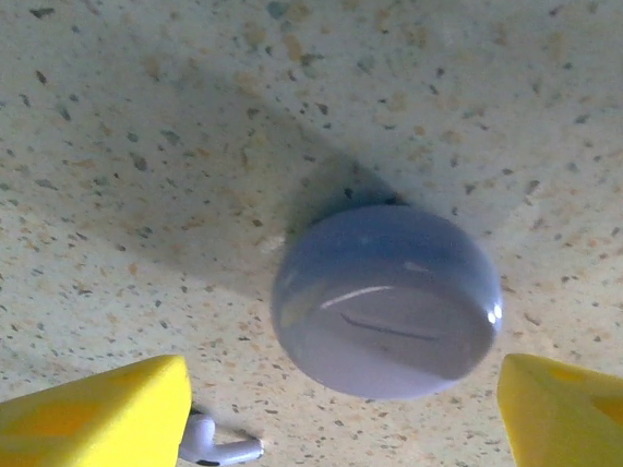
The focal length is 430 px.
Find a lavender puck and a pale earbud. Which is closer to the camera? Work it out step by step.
Lavender puck: at (388, 300), depth ≈ 8.2 cm
Pale earbud: at (220, 452), depth ≈ 13.8 cm
Comparison: 8.2 < 13.8
Closer: lavender puck
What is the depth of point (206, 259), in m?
0.103
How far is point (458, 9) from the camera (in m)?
0.069
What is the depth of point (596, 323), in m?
0.109
